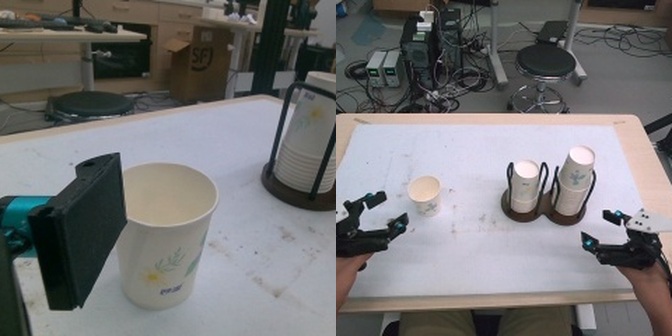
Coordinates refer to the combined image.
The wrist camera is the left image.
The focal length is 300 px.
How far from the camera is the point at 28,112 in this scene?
7.174ft

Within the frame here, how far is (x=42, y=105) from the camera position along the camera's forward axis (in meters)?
2.306

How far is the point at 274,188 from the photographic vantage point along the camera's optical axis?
1.107ft

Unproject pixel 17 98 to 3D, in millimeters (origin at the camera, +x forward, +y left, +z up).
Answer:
(2268, 1026, 480)

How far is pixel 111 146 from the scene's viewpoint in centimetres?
43.4

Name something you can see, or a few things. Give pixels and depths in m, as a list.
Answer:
- cup [168,231]: 0.170 m

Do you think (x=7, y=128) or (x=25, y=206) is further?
(x=7, y=128)

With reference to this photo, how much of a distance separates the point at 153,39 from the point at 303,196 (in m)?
2.685

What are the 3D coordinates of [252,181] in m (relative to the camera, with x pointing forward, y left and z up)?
(0.370, -0.106, -0.017)

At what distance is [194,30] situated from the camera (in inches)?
95.78

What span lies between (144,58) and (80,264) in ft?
9.555

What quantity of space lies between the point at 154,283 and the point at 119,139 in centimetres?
28.9

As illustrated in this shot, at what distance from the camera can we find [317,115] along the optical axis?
295 mm

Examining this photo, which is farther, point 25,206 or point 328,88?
point 328,88

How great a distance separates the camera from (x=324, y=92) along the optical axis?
273 millimetres

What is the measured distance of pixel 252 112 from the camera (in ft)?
2.028

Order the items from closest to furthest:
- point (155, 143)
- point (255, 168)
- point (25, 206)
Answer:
1. point (25, 206)
2. point (255, 168)
3. point (155, 143)

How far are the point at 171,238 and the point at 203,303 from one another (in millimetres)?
74
